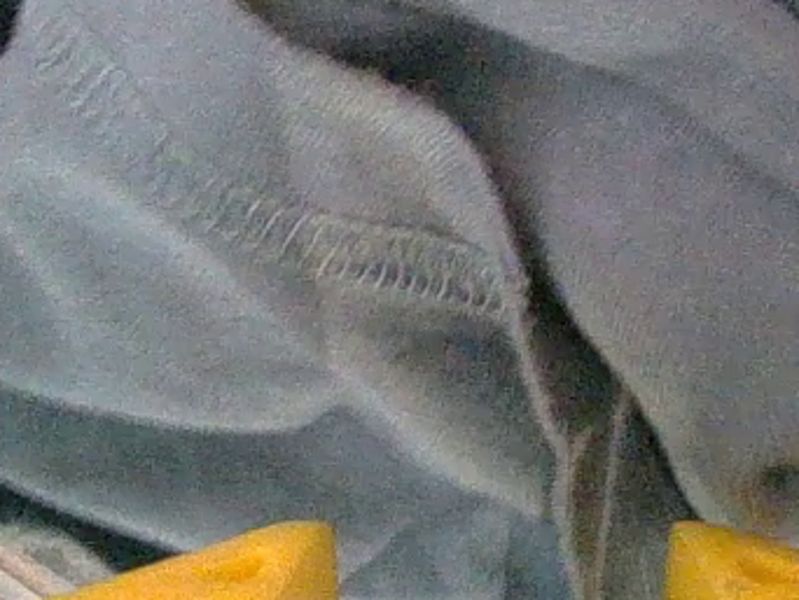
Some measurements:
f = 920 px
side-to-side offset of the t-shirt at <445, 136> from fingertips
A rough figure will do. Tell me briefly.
Something like 5 mm left.
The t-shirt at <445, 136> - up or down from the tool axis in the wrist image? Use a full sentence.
It has to go up to point at the t-shirt at <445, 136>.
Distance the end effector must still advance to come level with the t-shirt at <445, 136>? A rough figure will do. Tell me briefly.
7 mm along the approach axis.
